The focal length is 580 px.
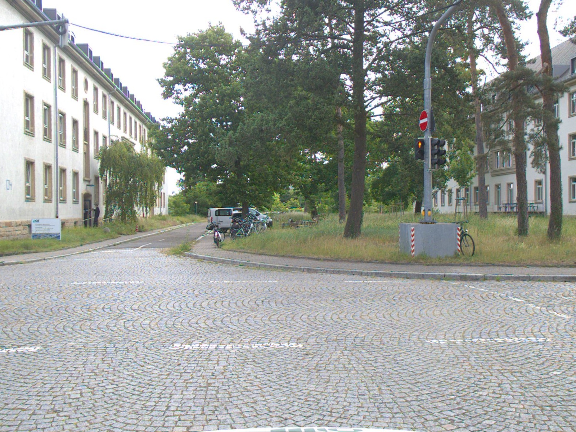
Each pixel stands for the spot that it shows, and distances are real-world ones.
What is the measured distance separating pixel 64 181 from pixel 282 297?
32020 millimetres

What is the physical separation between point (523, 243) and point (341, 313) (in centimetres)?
1239

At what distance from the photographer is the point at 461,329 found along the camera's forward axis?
7.53 meters

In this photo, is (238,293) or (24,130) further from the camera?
(24,130)

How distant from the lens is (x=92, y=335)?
23.8 feet

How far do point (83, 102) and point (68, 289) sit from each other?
1353 inches

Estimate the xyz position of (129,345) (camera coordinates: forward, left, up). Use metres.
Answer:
(6.70, 1.83, -1.42)

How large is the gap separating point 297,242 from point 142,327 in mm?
14887

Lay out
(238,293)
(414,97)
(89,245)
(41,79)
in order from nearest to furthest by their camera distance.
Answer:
(238,293), (414,97), (89,245), (41,79)

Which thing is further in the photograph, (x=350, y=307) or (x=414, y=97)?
(x=414, y=97)

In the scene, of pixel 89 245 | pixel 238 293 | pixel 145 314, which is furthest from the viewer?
pixel 89 245

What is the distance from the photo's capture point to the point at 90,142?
44.9 metres

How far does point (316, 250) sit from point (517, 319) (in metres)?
11.2

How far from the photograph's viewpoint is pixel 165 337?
284 inches

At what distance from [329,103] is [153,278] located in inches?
453

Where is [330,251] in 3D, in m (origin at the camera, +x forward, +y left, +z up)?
(18.63, -1.37, -1.08)

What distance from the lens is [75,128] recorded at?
1627 inches

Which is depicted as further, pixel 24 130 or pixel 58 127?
pixel 58 127

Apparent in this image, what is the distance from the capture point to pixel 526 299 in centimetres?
984

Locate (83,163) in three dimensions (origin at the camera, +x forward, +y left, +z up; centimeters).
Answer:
(4271, 1508, 369)

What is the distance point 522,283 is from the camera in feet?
41.2

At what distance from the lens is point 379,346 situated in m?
6.68

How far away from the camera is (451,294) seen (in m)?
10.4
